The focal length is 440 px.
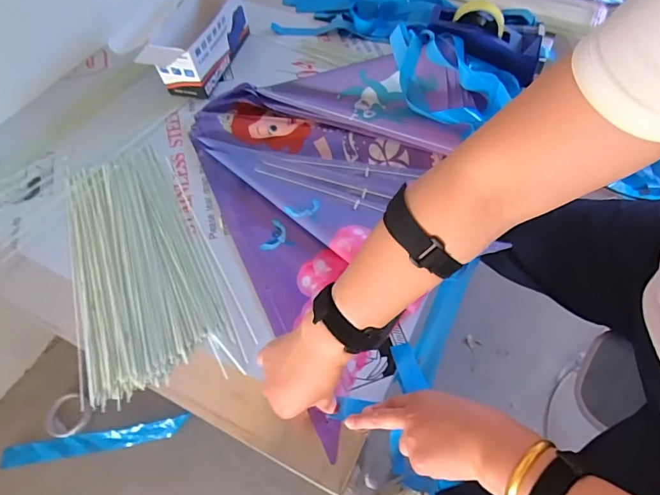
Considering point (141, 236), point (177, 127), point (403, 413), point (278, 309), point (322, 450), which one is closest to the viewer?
point (403, 413)

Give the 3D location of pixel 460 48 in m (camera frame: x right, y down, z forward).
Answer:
(0.221, -0.336, 0.694)

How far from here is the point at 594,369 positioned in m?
0.58

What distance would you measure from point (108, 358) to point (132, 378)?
4.2cm

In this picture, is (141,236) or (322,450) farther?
(141,236)

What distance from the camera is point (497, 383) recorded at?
3.072ft

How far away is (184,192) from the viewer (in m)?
0.70

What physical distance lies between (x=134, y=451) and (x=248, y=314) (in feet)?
1.96

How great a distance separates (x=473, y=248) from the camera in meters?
0.34

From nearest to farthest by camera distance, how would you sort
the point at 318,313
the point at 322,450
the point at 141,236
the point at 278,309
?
the point at 318,313 < the point at 322,450 < the point at 278,309 < the point at 141,236

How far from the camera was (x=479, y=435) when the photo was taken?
38.9 centimetres

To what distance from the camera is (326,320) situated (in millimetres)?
392

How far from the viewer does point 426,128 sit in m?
0.69

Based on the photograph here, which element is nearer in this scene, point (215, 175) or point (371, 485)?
point (215, 175)

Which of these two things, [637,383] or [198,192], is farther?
[198,192]

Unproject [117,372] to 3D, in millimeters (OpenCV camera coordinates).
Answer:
(-249, 145, 559)

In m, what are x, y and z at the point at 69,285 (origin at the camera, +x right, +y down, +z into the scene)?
(-0.353, 0.049, 0.643)

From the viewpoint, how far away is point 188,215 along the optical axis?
675 millimetres

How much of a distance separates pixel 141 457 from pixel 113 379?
0.52 metres

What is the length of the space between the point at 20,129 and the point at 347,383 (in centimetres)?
73.5

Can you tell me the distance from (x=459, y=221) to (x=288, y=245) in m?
0.34

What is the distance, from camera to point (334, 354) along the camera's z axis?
1.332 ft

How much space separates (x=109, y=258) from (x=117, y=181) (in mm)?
141
